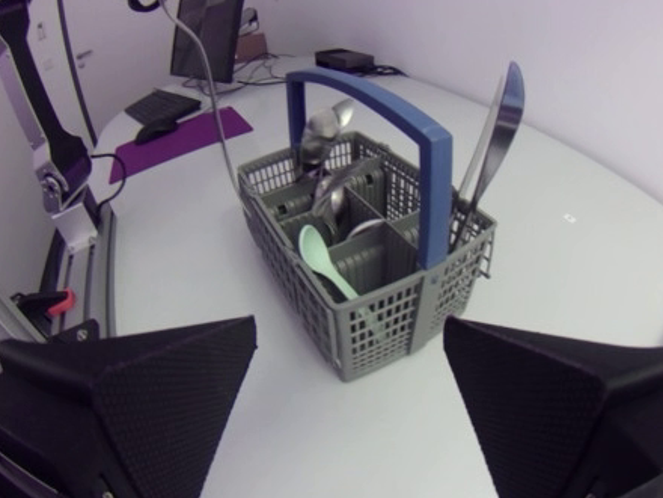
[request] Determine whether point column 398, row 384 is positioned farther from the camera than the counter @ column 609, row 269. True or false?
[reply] false
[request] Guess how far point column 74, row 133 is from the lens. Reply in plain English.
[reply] About 2148 mm from the camera.
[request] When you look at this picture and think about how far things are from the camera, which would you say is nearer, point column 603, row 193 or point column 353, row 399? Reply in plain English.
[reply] Point column 353, row 399, I think.
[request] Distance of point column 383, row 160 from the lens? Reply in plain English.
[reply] The camera is 354 mm from point column 383, row 160.
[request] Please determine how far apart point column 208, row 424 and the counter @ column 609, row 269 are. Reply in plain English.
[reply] Estimated: 474 mm.
